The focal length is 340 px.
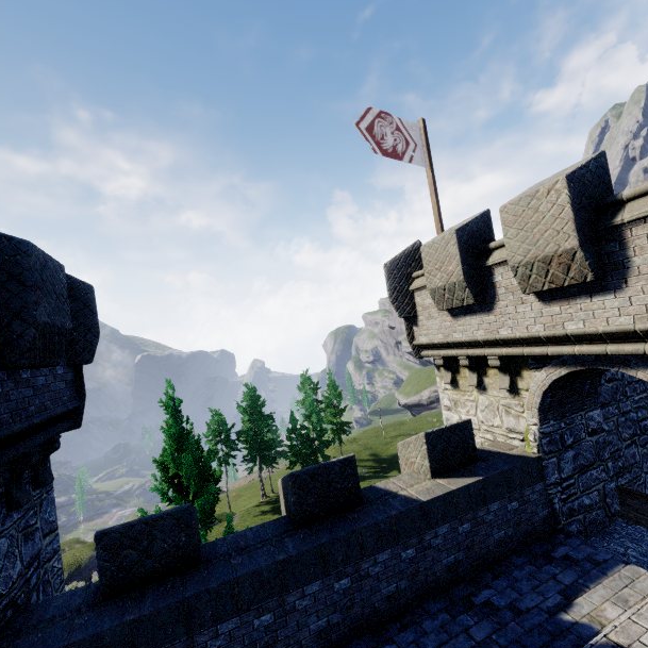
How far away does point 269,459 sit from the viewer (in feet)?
129

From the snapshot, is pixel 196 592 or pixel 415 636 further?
pixel 415 636

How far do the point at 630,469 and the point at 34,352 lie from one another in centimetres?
1601

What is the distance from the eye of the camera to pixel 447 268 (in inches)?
326

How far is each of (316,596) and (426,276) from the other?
7.25m

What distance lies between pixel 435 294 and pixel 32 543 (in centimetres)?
962

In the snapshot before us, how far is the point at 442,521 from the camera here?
6485 mm

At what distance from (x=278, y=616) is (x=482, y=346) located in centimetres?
682

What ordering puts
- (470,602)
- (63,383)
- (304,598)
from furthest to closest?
1. (63,383)
2. (470,602)
3. (304,598)

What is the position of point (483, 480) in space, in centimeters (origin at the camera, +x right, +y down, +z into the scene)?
(327, 318, 692)

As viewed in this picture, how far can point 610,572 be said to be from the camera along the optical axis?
20.1ft

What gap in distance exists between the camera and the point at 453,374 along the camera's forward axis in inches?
392

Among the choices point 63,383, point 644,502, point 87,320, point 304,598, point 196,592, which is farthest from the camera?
point 644,502

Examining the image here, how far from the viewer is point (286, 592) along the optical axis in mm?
5378

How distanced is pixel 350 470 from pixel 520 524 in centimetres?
393

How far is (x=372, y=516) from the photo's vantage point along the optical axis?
6153 millimetres

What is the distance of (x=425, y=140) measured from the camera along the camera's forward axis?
10.5 metres

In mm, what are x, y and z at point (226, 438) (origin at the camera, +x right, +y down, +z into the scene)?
(-11129, 13122, 39264)

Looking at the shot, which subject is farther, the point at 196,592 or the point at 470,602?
the point at 470,602

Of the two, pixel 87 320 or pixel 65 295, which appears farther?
pixel 87 320

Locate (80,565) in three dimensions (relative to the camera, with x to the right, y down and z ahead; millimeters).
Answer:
(-23394, 23228, 33357)

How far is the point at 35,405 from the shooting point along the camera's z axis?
18.4 feet

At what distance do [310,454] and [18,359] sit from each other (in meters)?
37.8
